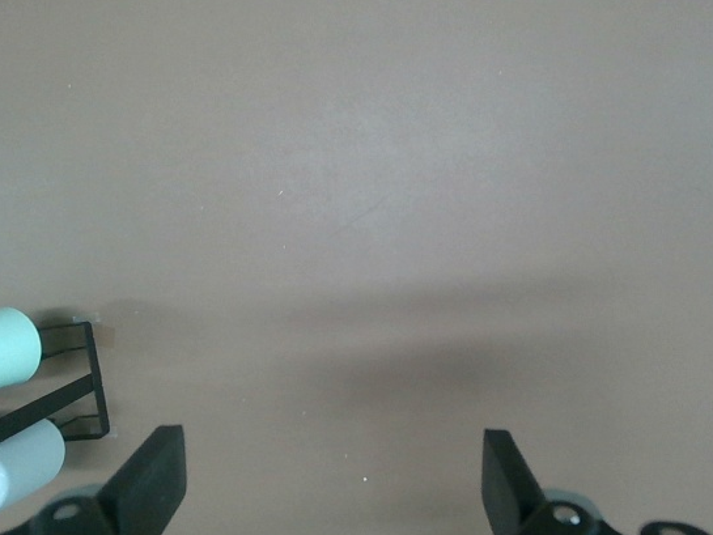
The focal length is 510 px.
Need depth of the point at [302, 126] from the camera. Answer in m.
About 0.53 meters.

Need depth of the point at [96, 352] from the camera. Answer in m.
About 0.58 meters.

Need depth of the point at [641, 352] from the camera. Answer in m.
About 0.53 meters.

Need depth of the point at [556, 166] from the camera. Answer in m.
About 0.51 meters.

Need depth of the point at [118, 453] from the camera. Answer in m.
About 0.59 meters.

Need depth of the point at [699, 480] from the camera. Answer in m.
About 0.53 meters.

